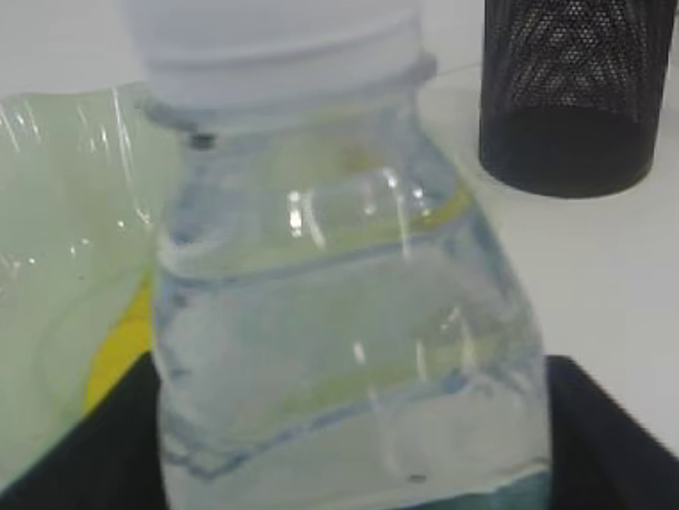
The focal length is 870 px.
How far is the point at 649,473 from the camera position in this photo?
0.089 metres

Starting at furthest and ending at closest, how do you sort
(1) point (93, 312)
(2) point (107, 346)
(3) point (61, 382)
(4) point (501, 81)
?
(4) point (501, 81) > (1) point (93, 312) > (3) point (61, 382) > (2) point (107, 346)

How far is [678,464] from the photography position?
0.301 feet

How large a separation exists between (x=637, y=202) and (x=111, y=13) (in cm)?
37.3

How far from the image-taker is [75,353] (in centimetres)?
30.9

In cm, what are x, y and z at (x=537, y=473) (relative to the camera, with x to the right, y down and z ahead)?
(2.5, 2.7, 11.2)

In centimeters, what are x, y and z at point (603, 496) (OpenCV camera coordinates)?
(2.7, 2.4, 9.1)

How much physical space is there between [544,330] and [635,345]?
0.031 m

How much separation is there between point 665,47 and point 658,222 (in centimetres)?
7.3

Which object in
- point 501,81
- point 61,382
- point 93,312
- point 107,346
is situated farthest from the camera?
point 501,81

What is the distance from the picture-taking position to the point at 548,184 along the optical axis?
38.8 centimetres

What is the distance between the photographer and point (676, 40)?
52.9 centimetres

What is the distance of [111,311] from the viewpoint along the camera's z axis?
32.7 cm

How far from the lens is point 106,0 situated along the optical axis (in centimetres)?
60.1

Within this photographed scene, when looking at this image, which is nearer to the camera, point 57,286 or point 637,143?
point 57,286

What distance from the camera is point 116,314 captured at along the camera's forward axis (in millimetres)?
325

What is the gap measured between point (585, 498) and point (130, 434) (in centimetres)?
4.9

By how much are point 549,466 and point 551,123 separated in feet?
0.930

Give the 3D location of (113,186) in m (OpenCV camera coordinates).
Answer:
(-0.093, -0.028, 0.359)

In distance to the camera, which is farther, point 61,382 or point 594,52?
point 594,52

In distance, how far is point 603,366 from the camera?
0.301 metres

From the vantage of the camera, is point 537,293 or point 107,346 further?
point 537,293

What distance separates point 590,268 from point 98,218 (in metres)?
0.197
